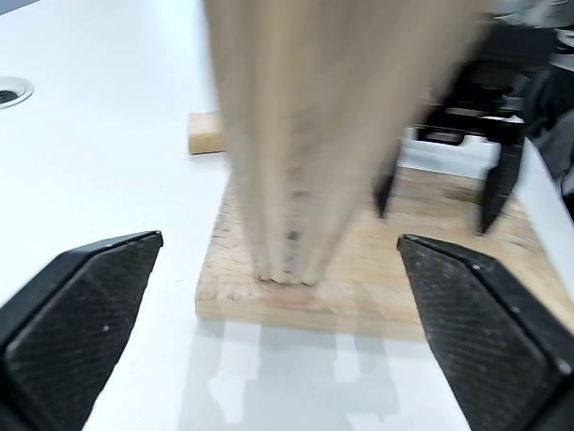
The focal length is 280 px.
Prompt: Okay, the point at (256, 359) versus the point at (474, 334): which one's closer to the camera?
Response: The point at (474, 334)

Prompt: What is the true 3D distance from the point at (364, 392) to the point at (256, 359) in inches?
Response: 2.5 inches

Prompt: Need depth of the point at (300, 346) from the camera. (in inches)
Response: 6.5 inches

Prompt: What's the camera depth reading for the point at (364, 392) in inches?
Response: 6.1 inches

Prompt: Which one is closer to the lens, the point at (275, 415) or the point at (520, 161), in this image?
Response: The point at (275, 415)

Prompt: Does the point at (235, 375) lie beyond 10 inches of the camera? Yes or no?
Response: No

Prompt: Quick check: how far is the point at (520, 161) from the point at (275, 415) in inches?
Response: 8.8 inches

